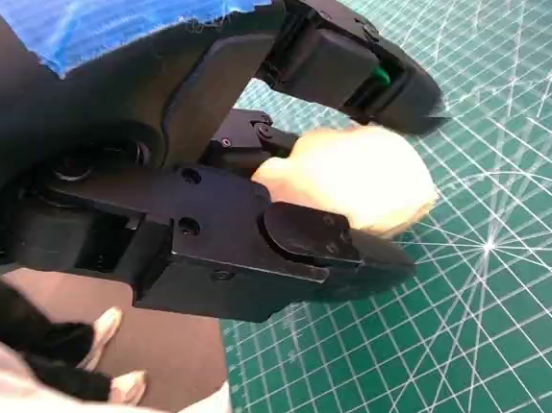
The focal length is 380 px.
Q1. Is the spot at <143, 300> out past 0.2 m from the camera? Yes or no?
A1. No

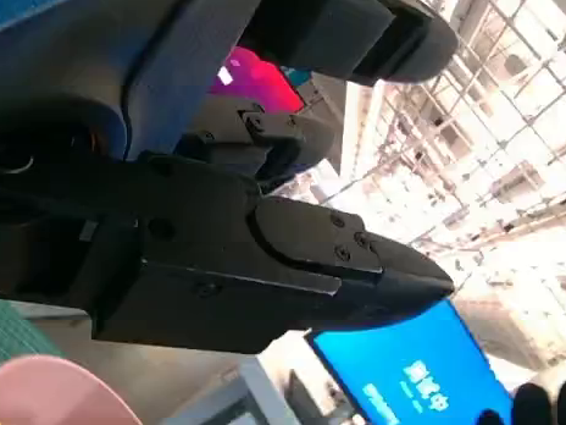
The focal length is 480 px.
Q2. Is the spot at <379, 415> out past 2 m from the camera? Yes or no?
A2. No

